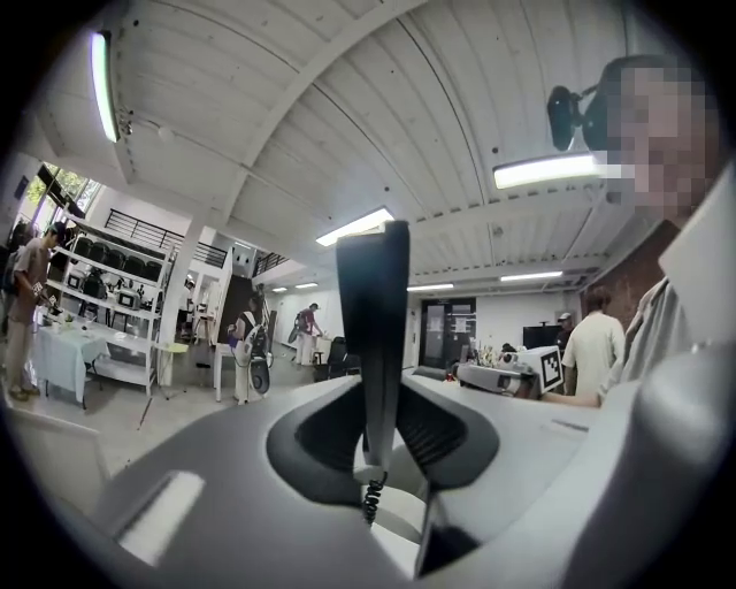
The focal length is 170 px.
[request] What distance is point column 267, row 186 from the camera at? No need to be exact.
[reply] About 6 ft
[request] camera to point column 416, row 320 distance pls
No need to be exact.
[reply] About 18 ft
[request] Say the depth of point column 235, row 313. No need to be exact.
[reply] About 20 ft
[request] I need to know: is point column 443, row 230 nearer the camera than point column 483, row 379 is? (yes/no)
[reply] No
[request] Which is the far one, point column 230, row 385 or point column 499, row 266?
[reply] Point column 499, row 266
